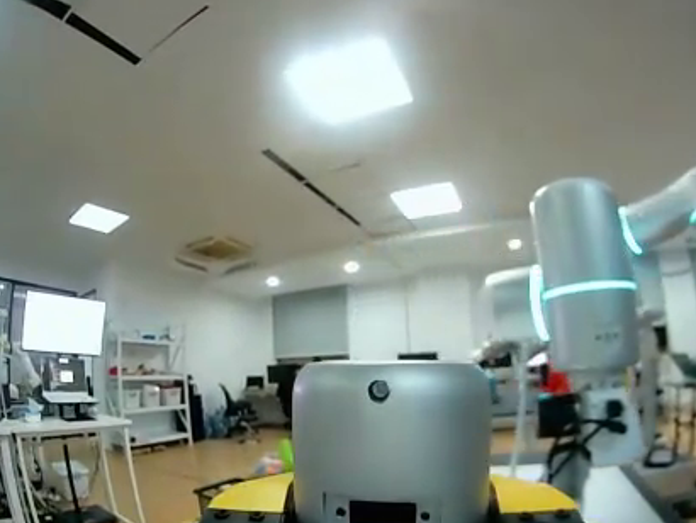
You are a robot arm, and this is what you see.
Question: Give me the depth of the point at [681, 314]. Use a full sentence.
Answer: In camera coordinates, the point at [681, 314] has a depth of 357.6cm.

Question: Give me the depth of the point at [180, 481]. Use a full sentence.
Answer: In camera coordinates, the point at [180, 481] has a depth of 263.4cm.

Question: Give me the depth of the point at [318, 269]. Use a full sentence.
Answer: In camera coordinates, the point at [318, 269] has a depth of 529.4cm.

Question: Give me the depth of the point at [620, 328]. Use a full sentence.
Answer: In camera coordinates, the point at [620, 328] has a depth of 24.5cm.

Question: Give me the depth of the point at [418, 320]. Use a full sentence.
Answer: In camera coordinates, the point at [418, 320] has a depth of 539.1cm.

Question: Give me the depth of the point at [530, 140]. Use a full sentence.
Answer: In camera coordinates, the point at [530, 140] has a depth of 248.8cm.

